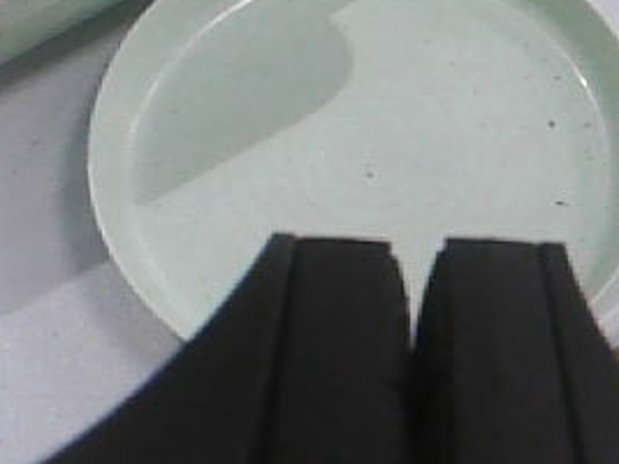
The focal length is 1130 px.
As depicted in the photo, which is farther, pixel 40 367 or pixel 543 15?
pixel 543 15

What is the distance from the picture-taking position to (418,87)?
39.8 centimetres

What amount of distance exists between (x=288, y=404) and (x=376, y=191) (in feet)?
0.96

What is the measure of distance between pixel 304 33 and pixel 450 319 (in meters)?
0.32

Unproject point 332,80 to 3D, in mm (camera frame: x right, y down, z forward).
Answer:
(8, -53, 401)

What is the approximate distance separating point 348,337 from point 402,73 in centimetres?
31.1

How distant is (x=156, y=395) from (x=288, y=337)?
15 mm

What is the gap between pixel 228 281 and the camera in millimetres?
368

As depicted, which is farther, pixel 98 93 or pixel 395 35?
pixel 395 35

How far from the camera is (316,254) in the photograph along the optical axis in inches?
4.41

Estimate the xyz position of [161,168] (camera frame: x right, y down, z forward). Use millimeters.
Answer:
(-49, -22, 387)

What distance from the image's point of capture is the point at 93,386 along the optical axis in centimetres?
36.1

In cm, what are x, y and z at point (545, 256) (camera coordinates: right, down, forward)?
(2.3, 0.2, 11.0)

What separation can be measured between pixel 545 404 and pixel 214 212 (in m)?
0.30

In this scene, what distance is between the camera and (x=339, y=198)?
0.38 meters

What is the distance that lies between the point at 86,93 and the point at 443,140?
0.419ft

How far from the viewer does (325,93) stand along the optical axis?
39.8 centimetres

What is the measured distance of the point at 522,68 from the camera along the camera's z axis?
1.310 feet

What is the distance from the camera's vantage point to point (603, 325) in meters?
0.36

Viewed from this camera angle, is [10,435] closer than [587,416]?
No

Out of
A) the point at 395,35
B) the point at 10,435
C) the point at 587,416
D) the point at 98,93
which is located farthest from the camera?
the point at 395,35

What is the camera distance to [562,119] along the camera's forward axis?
1.275ft

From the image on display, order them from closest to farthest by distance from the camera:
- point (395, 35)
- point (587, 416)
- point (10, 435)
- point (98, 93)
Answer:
point (587, 416) → point (10, 435) → point (98, 93) → point (395, 35)
